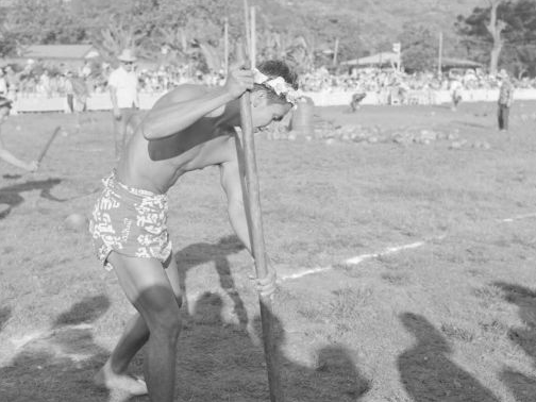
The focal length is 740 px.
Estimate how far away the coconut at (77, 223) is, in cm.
922.7
